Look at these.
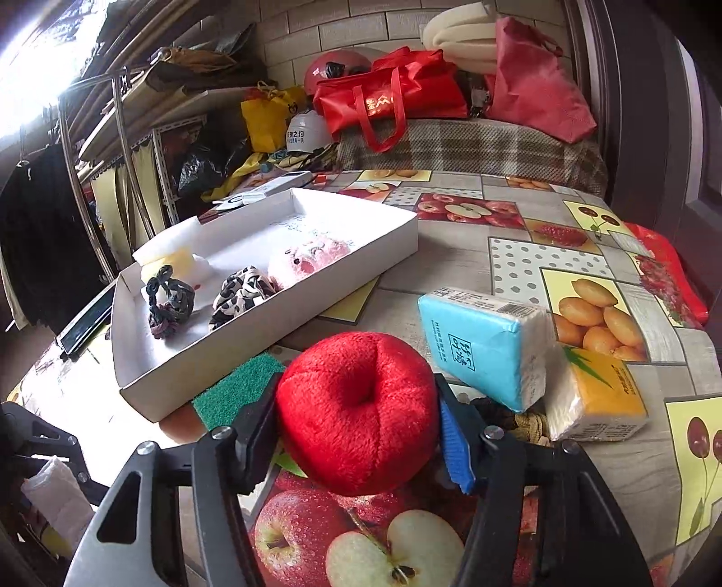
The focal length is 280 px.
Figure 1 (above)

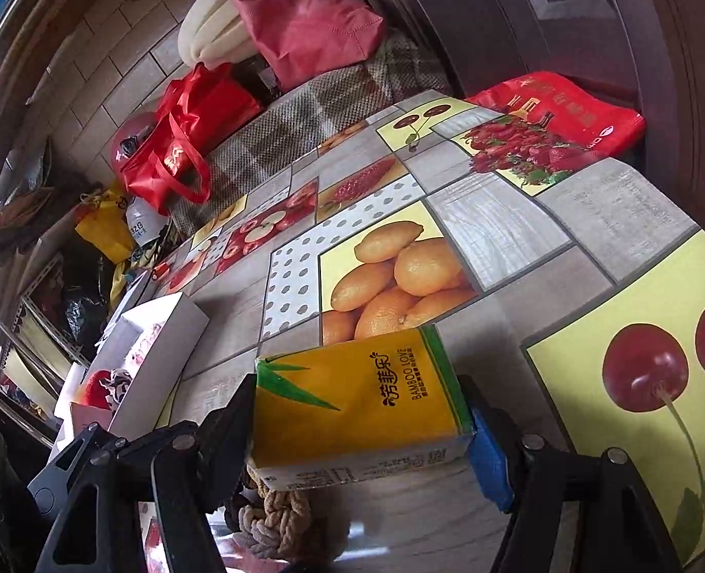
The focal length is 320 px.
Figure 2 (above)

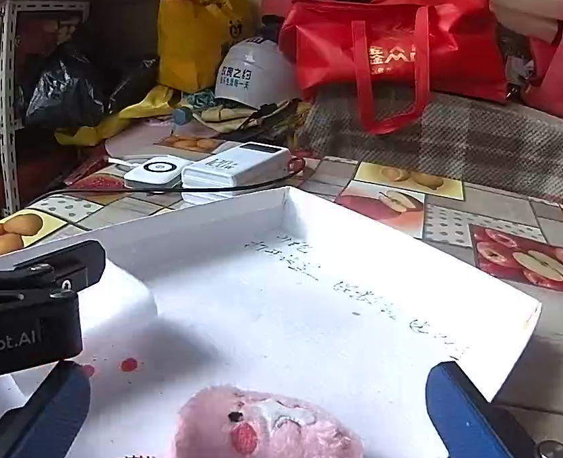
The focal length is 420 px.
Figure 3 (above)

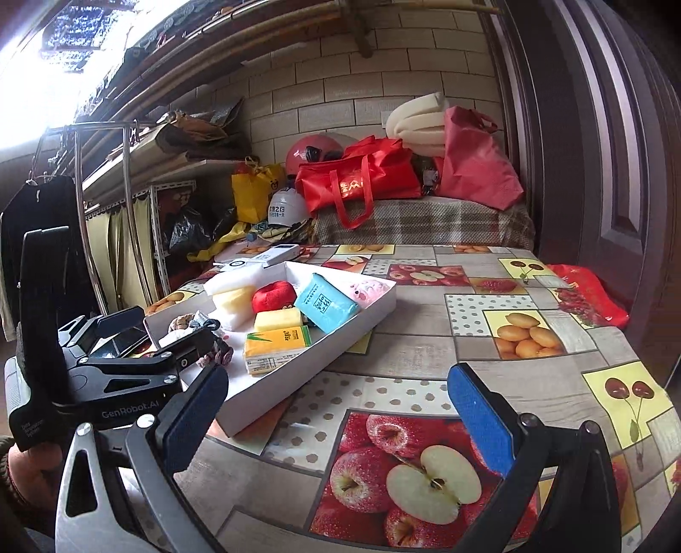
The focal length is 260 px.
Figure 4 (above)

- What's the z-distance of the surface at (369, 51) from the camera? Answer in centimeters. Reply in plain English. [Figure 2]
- The surface at (369, 51) is at a depth of 47.9 cm.
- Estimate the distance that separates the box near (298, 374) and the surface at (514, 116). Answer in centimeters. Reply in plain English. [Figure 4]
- Taking depth into account, the box near (298, 374) and the surface at (514, 116) are 107.2 cm apart.
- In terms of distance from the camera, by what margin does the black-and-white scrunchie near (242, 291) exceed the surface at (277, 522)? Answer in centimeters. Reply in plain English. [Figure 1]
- Taking the surface at (277, 522) as the reference, the black-and-white scrunchie near (242, 291) is farther away by 9.4 cm.
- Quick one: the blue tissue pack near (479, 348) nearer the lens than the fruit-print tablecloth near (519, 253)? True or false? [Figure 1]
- true
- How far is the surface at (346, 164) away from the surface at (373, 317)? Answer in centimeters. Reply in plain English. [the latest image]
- In the real scene, the surface at (346, 164) and the surface at (373, 317) are separated by 64.9 cm, point to point.
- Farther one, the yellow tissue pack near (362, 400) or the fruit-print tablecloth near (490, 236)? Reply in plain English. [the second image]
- Between the yellow tissue pack near (362, 400) and the fruit-print tablecloth near (490, 236), the more distant from the lens is the fruit-print tablecloth.
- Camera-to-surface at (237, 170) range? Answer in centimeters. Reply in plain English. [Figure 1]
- Along the camera's viewing axis, the surface at (237, 170) is 90.0 cm out.
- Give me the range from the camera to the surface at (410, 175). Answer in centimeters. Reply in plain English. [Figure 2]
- The camera is separated from the surface at (410, 175) by 28.0 cm.
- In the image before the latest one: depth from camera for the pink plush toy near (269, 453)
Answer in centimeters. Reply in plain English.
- The pink plush toy near (269, 453) is at a depth of 13.0 cm.
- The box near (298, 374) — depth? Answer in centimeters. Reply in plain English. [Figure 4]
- Looking through the camera, the box near (298, 374) is about 24.1 cm away.
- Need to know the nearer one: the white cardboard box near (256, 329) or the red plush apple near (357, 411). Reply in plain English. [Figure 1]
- Of the two, the white cardboard box near (256, 329) and the red plush apple near (357, 411), the one nearest the camera is the red plush apple.
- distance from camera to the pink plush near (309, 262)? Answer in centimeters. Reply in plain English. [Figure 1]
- From the lens, the pink plush near (309, 262) is about 21.6 cm away.
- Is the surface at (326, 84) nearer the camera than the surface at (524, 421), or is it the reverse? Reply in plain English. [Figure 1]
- Between the surface at (524, 421) and the surface at (326, 84), the nearer to the camera turns out to be the surface at (524, 421).
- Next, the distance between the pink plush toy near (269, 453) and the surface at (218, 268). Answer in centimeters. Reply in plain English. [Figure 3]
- The real-world distance between the pink plush toy near (269, 453) and the surface at (218, 268) is approximately 20.3 cm.
